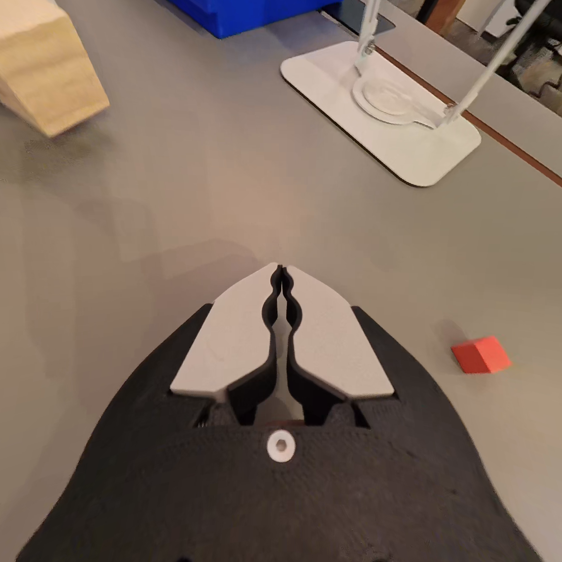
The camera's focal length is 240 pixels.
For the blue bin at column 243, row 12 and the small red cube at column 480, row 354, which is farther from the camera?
The blue bin.
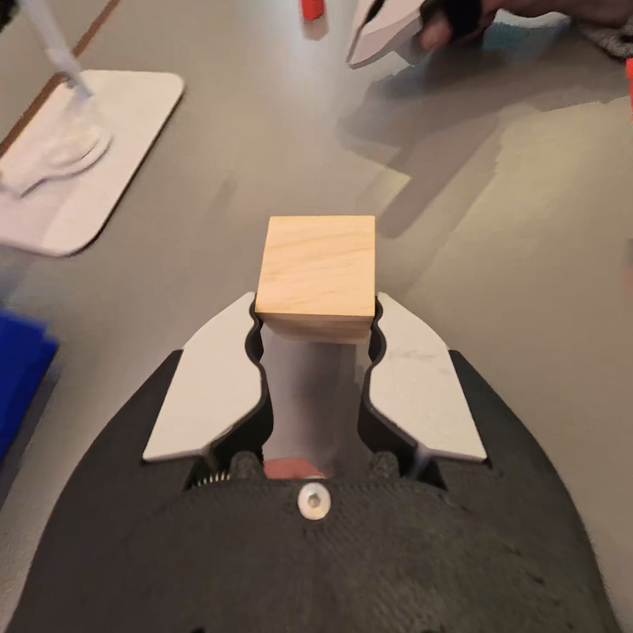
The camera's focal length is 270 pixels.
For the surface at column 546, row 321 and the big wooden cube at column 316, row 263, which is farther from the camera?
The surface at column 546, row 321.
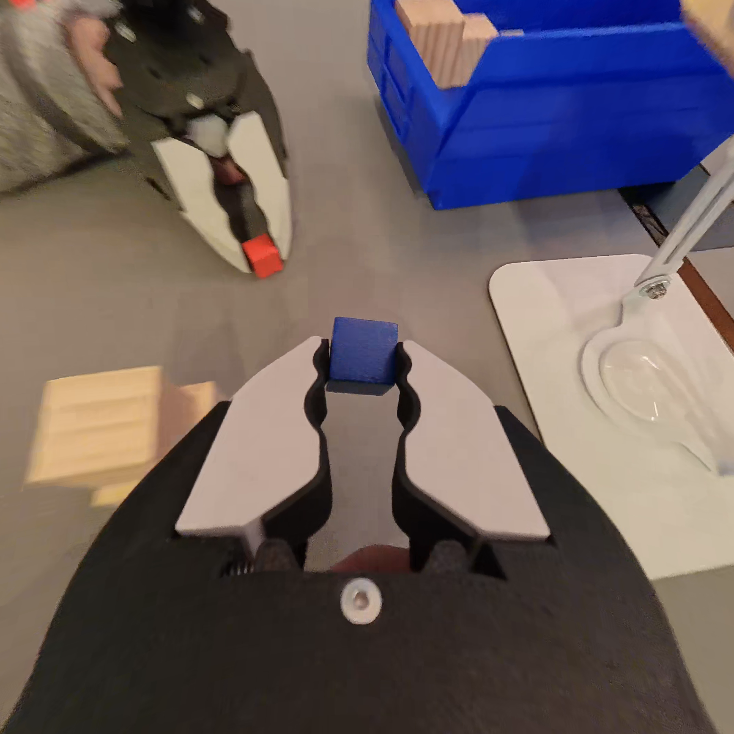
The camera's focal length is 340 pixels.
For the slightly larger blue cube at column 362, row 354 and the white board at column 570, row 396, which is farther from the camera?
The white board.
